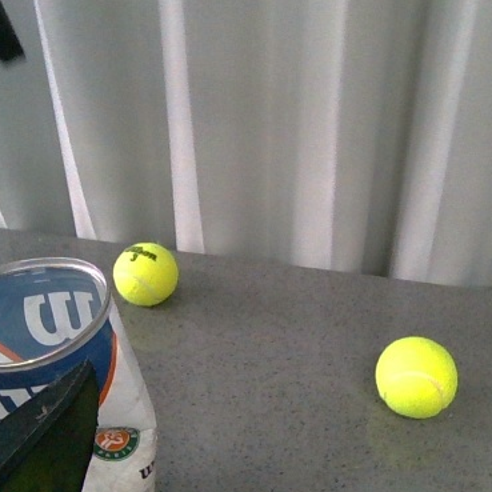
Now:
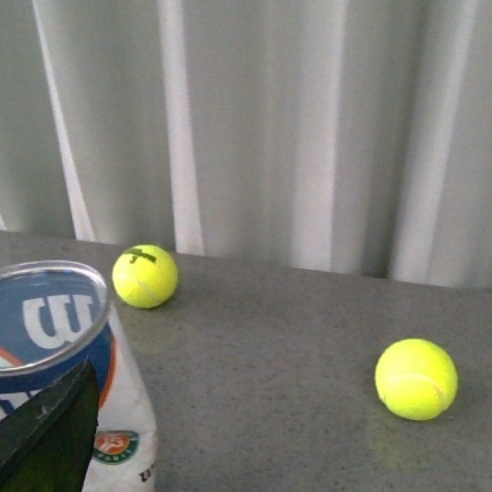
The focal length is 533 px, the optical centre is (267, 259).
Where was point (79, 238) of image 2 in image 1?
[80, 235]
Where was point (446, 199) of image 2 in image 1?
[446, 197]
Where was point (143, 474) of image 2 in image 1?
[143, 470]
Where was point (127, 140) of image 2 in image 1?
[128, 138]
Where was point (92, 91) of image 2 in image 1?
[93, 89]
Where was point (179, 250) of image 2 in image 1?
[180, 248]
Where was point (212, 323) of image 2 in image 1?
[213, 321]
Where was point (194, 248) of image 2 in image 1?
[194, 246]
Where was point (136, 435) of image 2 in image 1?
[137, 432]
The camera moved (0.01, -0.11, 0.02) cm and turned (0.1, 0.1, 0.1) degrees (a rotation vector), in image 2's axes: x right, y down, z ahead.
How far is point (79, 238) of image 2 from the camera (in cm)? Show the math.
In image 1: (80, 235)
Lens distortion: small
Without the rotation = (80, 235) rotated by (-0.1, -0.1, -0.1) degrees = (79, 236)
Shift in y = 236 − 238 = -2 px, too small to triangulate
Depth ≈ 72.8 cm
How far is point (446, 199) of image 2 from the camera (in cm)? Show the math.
In image 1: (446, 197)
Lens distortion: small
Without the rotation = (446, 197) rotated by (-0.1, -0.1, -0.1) degrees = (445, 198)
Shift in x = 445 − 446 = -1 px, too small to triangulate
Depth ≈ 58.5 cm
